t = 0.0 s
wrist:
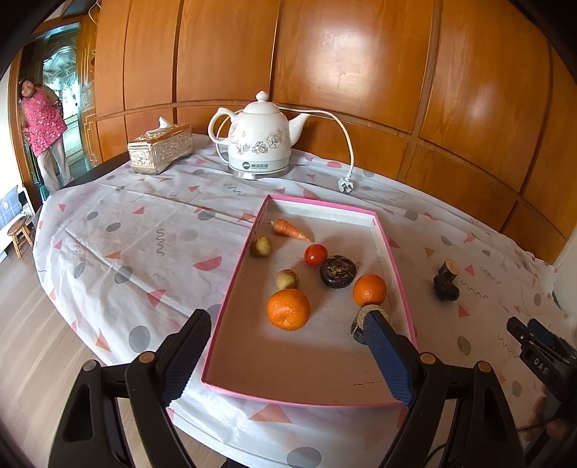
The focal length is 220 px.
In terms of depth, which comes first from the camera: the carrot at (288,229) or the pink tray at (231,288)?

pink tray

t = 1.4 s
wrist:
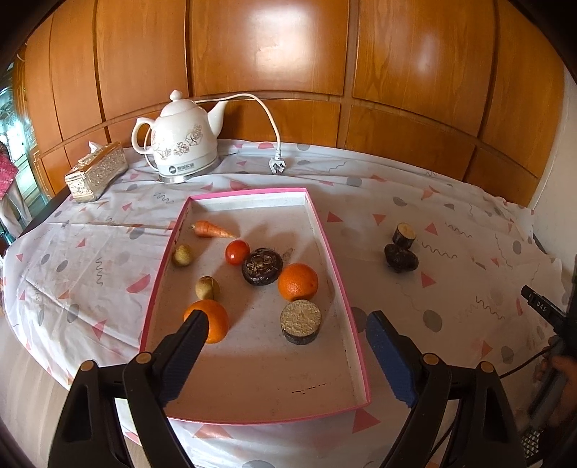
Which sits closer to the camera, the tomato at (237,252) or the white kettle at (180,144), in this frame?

tomato

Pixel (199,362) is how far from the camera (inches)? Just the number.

6.8

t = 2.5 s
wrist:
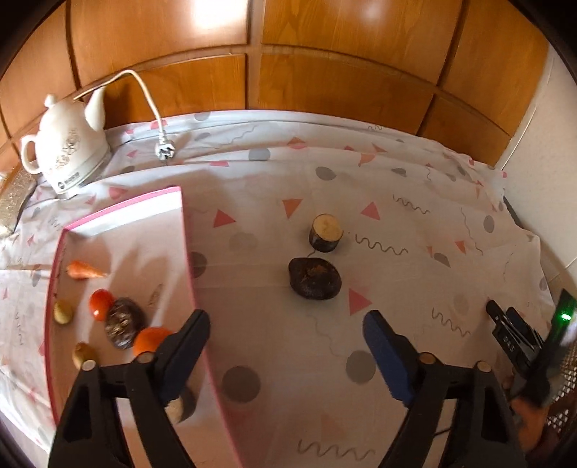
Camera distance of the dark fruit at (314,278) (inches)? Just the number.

7.2

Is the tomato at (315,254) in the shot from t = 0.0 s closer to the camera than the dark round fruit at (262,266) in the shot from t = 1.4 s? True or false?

false

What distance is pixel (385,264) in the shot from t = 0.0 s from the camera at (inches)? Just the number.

11.1

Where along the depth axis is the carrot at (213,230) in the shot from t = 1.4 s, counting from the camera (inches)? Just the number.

11.0

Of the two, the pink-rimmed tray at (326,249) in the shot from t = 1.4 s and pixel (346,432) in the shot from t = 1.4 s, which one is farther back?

pink-rimmed tray at (326,249) in the shot from t = 1.4 s

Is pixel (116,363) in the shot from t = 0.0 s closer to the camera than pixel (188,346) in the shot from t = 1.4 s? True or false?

false

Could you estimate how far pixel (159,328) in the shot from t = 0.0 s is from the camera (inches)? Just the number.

7.5

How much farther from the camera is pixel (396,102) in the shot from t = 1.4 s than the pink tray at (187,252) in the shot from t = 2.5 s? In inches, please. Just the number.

7.7

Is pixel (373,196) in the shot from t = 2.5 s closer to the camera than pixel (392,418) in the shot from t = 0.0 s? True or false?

false

